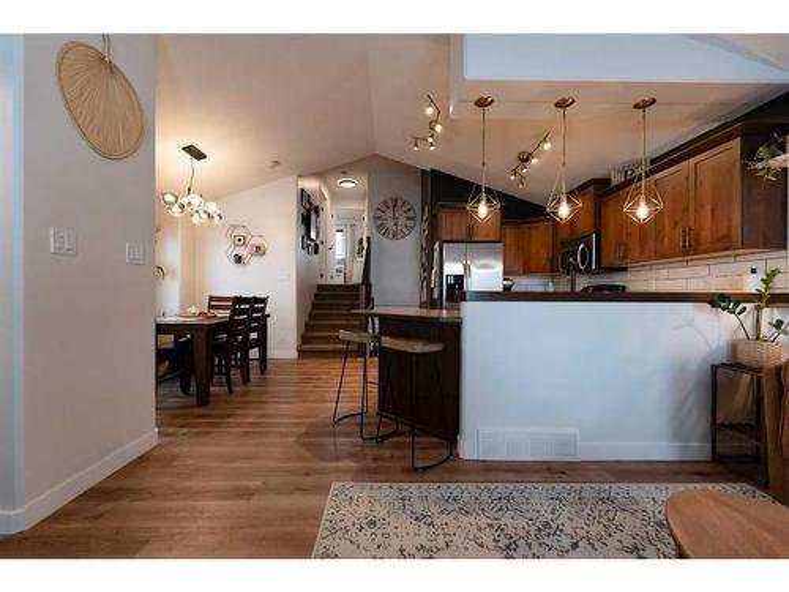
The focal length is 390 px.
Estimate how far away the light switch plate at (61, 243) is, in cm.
188.1
